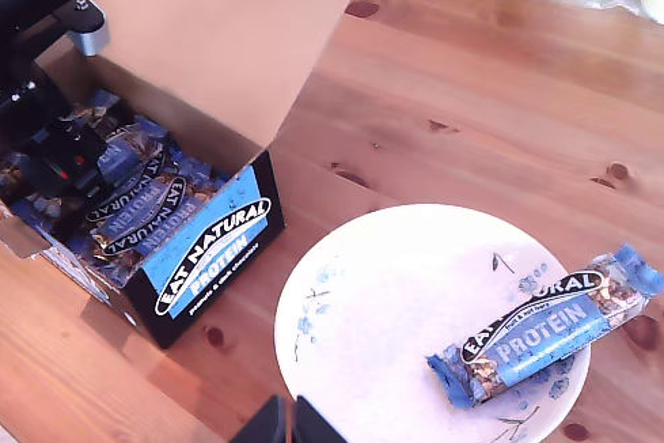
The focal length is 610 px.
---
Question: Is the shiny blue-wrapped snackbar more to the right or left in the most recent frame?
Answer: Right.

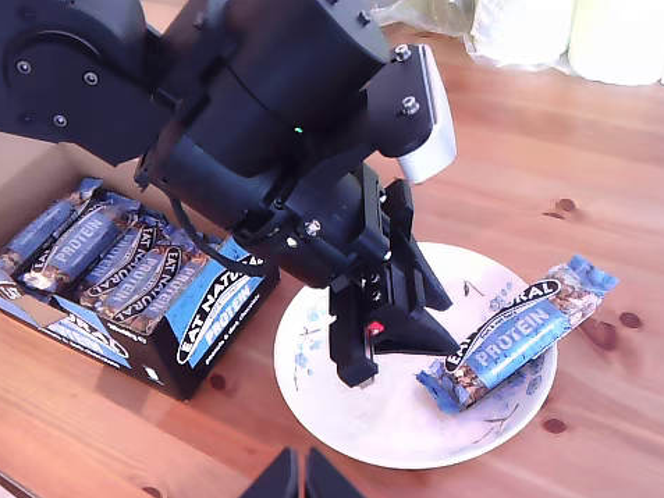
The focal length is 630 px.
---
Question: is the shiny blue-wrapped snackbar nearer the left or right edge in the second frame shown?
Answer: Right.

